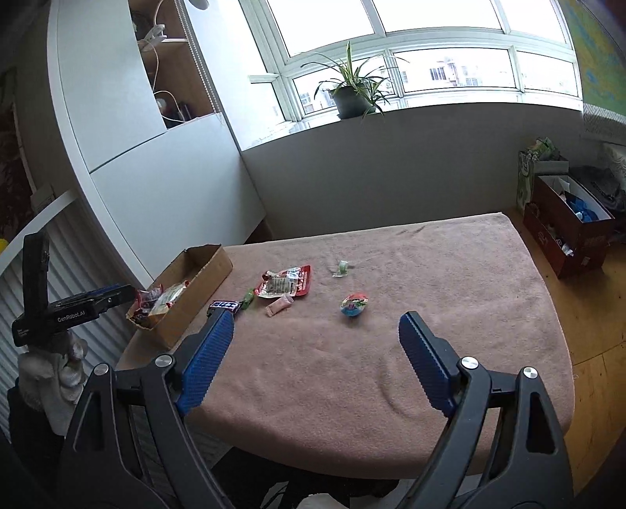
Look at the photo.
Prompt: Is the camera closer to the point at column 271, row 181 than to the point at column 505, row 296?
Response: No

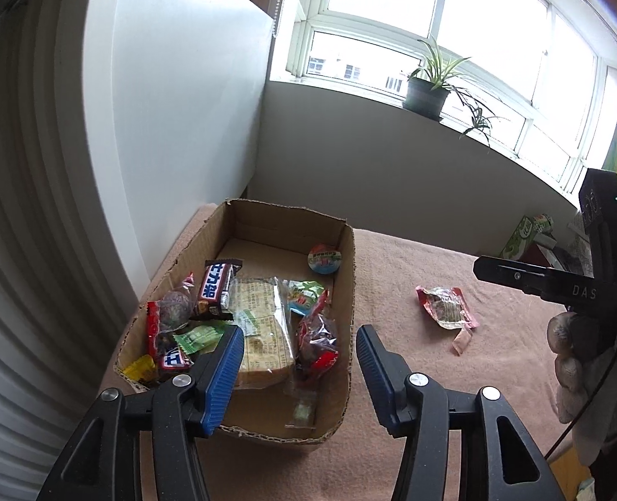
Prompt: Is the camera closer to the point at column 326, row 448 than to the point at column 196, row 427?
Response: No

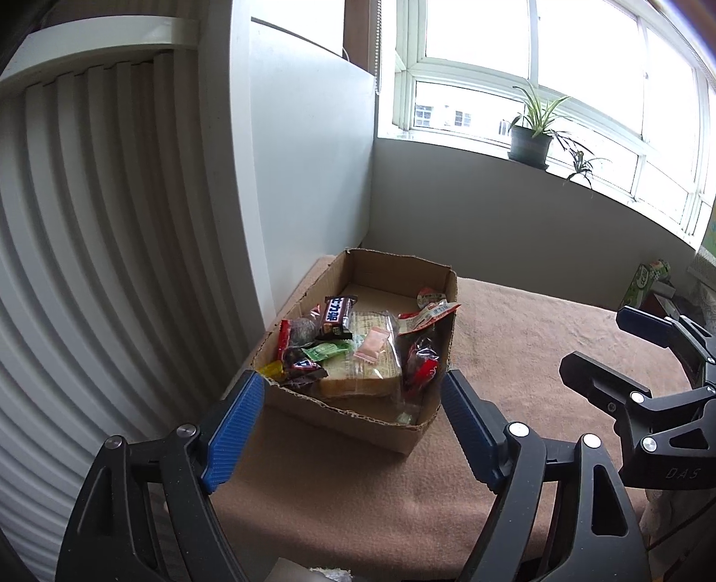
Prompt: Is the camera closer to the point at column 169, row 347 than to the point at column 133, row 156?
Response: No

